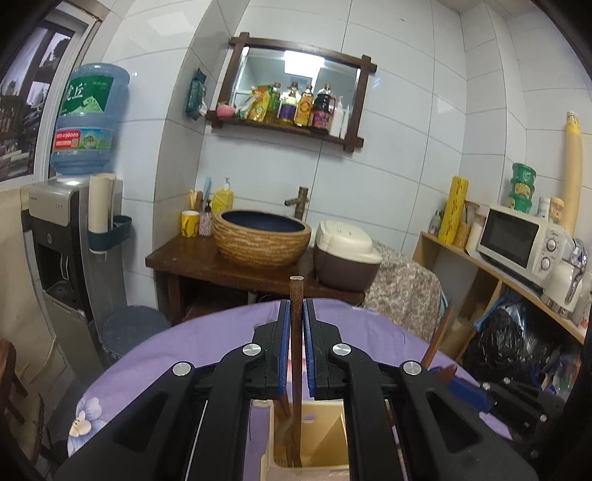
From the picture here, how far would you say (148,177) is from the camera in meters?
0.643

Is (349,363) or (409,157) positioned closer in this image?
(349,363)

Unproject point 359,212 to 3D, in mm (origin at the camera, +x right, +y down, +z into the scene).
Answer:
(330, -187, 1150)

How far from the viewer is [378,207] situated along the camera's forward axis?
3.764 ft

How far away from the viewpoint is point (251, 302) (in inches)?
38.72

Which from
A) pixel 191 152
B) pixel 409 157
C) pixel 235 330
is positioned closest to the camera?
pixel 235 330

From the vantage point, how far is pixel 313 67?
89.3 cm

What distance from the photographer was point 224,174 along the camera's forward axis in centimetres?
104.0

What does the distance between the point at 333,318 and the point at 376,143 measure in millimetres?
921

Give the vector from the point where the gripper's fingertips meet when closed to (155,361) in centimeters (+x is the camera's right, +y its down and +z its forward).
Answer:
(-24.6, 16.3, 17.4)

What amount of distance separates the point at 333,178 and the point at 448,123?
0.849 meters

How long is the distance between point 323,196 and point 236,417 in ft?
3.671

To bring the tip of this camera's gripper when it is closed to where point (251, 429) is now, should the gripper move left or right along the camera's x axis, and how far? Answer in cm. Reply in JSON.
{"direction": "left", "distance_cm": 6.4}

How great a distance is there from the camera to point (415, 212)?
1167 millimetres

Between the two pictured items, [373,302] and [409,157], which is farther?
[409,157]

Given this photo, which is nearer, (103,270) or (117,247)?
(103,270)

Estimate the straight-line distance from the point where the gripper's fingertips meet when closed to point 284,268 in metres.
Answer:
0.698

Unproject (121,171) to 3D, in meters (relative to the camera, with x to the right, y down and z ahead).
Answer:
(-0.650, -0.283, 0.620)

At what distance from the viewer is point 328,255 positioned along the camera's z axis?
2.324ft

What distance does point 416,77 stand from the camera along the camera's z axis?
35.38 inches

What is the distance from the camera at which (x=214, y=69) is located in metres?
0.782

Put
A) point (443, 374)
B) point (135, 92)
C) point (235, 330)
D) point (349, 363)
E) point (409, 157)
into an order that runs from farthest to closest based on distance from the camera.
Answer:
point (409, 157)
point (135, 92)
point (235, 330)
point (443, 374)
point (349, 363)

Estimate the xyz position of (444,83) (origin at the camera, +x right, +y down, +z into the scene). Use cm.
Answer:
(91.8, -102.8, 90.1)

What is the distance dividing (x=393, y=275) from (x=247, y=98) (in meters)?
1.002

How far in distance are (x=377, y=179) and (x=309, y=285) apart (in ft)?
2.325

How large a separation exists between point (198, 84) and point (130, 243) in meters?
0.672

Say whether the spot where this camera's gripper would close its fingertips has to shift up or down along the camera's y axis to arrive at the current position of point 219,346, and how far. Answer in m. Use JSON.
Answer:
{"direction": "down", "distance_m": 0.154}
